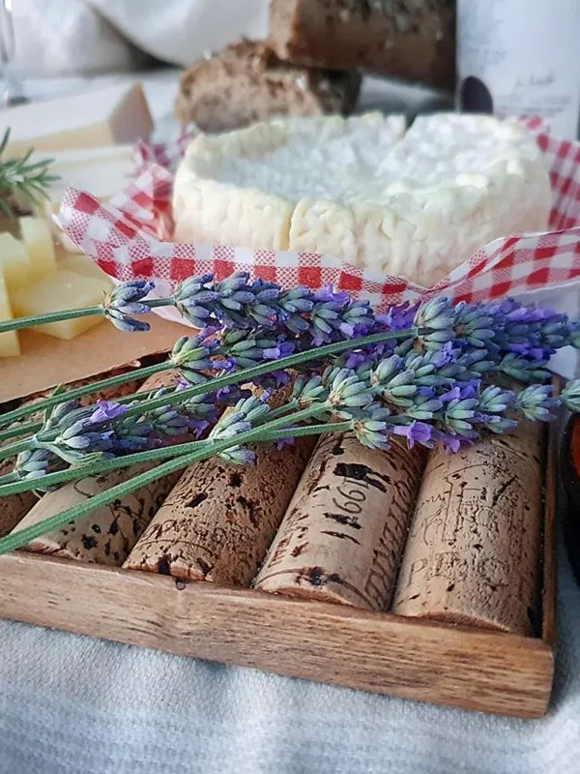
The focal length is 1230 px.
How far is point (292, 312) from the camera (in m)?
0.239
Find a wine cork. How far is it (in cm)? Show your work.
Pixel: (478, 535)
Edge pixels: (452, 622), (522, 421)
Size in the image = sqrt((522 - 452)^2 + (622 - 421)^2) = 213 px
Physical size ≈ 4.0 cm
Distance = focal length * physical size / size in the image = 1230 * 4.0 / 213 = 23.1 cm
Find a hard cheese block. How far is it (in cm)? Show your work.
Pixel: (61, 301)
Edge pixels: (14, 308), (110, 288)
Size in the image = sqrt((110 - 14)^2 + (308 - 288)^2) = 98 px
Physical size ≈ 2.4 cm
Distance = focal length * physical size / size in the image = 1230 * 2.4 / 98 = 30.1 cm
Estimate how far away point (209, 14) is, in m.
0.606
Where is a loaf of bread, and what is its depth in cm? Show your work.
Pixel: (258, 89)
Edge pixels: (179, 91), (359, 87)
Size in the image = sqrt((359 - 179)^2 + (91 - 87)^2) = 180 px
Physical size ≈ 6.7 cm
Distance = focal length * physical size / size in the image = 1230 * 6.7 / 180 = 45.8 cm
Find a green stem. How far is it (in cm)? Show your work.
Pixel: (273, 366)
Edge pixels: (125, 415), (418, 328)
Size in the image = sqrt((418 - 125)^2 + (415 - 328)^2) = 306 px
Physical size ≈ 5.7 cm
Distance = focal length * physical size / size in the image = 1230 * 5.7 / 306 = 22.9 cm
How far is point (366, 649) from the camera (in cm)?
21.9
